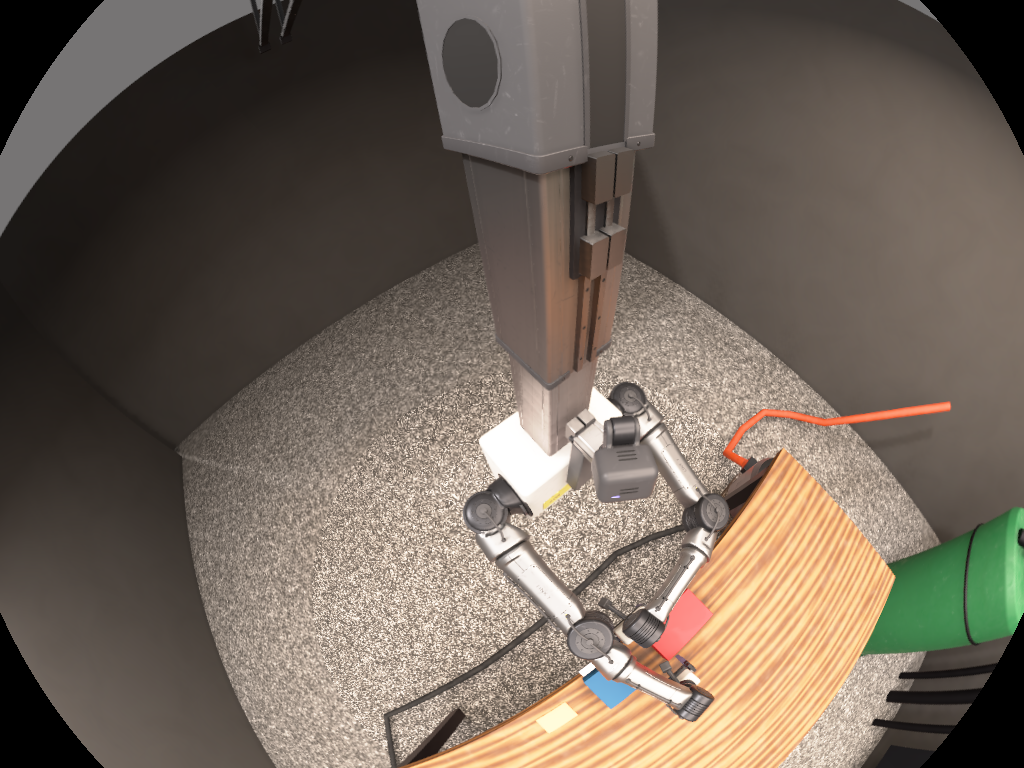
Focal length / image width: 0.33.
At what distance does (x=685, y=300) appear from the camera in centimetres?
258.1

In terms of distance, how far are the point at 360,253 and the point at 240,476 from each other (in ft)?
7.00

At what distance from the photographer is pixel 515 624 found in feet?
4.64

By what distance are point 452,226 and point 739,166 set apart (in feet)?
8.35

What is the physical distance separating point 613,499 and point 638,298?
2.51 metres

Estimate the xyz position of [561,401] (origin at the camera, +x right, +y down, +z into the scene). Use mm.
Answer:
(81, 29, 551)

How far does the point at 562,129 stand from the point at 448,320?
2568 millimetres

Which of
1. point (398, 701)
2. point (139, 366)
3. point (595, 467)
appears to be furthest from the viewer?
point (139, 366)

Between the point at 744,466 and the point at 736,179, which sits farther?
the point at 736,179

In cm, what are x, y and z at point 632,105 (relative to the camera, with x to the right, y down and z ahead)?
(10.2, -23.7, 20.5)

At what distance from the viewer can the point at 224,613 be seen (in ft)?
4.50

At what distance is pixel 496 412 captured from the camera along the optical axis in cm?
214.7

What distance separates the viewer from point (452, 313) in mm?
2722

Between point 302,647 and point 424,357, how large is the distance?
2.21m

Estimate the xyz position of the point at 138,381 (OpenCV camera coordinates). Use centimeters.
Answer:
(-326.1, -2.2, 163.7)

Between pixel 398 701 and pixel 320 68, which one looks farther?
pixel 320 68

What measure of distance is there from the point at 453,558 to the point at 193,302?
2.71 metres

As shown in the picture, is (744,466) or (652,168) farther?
(652,168)

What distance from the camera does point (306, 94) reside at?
140.5 cm

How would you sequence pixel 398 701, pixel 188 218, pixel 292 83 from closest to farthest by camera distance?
pixel 398 701, pixel 292 83, pixel 188 218

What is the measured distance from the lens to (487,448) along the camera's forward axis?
0.74 metres

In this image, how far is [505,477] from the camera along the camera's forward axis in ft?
2.39

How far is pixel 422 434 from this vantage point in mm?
2104
